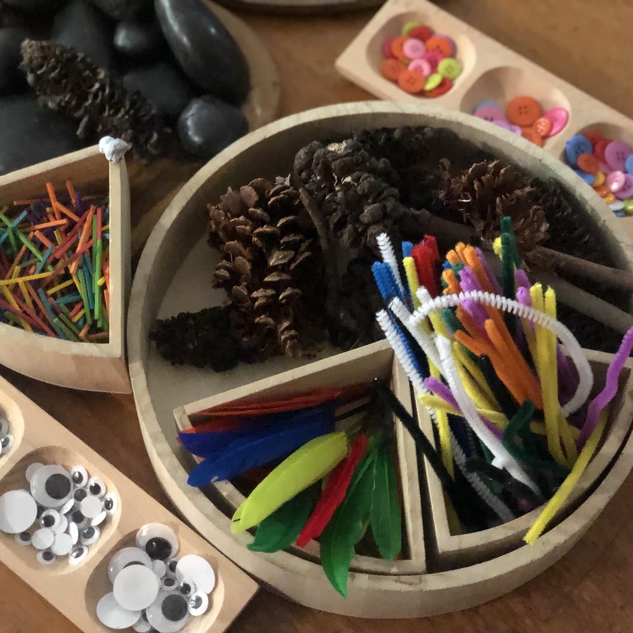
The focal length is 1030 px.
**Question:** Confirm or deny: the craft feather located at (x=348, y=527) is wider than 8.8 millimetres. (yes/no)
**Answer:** Yes.

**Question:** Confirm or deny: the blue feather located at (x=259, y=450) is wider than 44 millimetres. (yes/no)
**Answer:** No.

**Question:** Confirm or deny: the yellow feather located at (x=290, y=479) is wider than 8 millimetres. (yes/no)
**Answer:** Yes.

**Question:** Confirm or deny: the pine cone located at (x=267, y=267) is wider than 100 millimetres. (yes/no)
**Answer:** No.

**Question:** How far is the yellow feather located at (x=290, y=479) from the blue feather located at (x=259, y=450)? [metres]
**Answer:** The distance is about 0.028 metres.

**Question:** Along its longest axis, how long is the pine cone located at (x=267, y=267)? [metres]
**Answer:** Roughly 0.116 metres at its longest.

